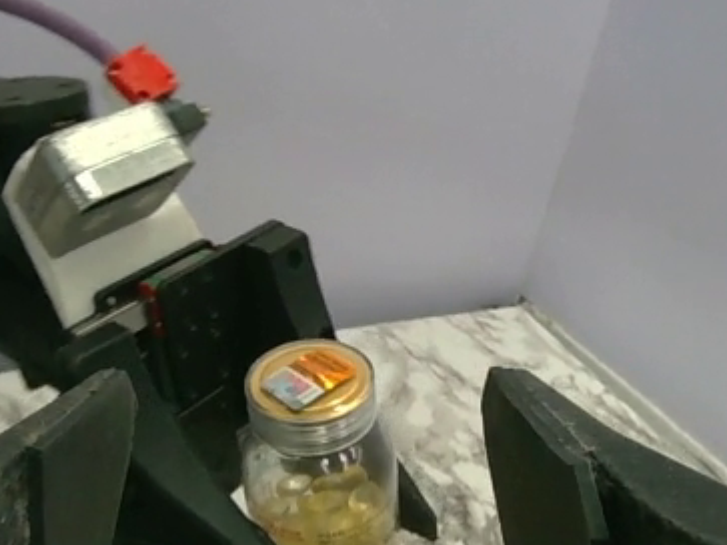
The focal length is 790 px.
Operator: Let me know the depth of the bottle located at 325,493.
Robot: I'd say 23.1 centimeters.
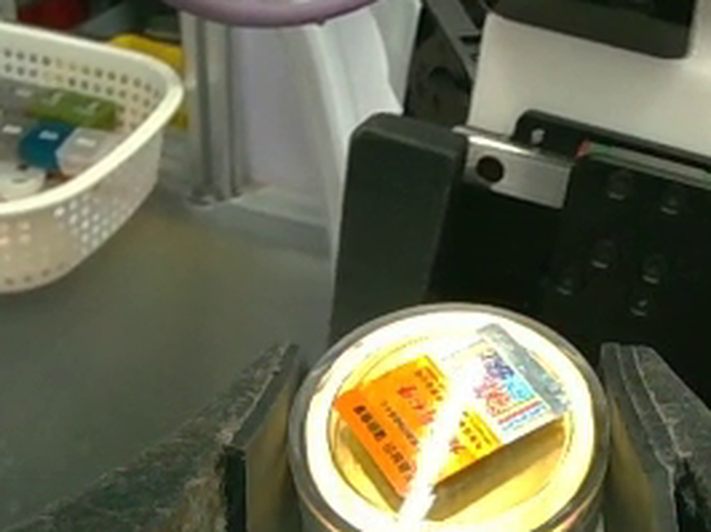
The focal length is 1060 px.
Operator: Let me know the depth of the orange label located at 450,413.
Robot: I'd say 12.9 centimeters.
